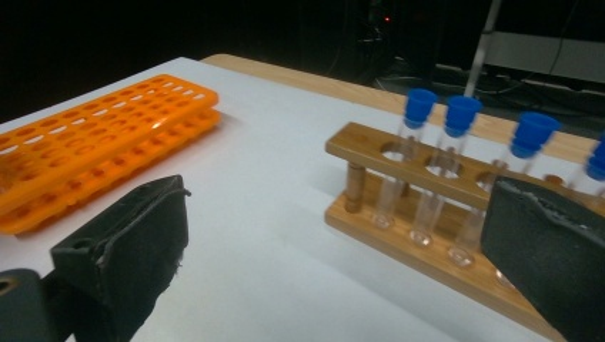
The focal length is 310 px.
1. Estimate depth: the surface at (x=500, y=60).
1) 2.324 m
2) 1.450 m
2
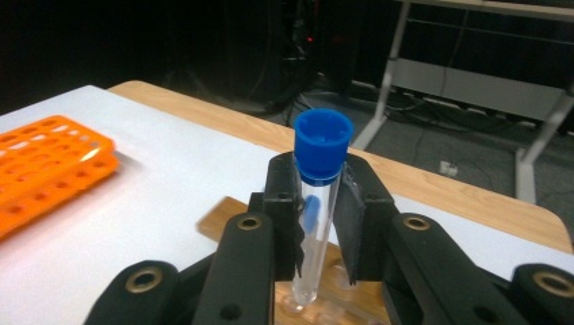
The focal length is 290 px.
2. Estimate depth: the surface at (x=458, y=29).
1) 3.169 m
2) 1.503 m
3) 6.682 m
2
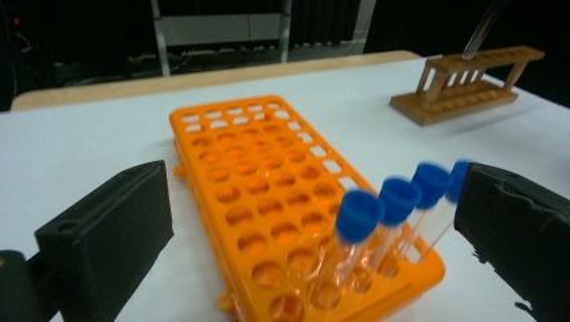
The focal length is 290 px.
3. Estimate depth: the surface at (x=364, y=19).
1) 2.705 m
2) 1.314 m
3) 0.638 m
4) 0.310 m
1
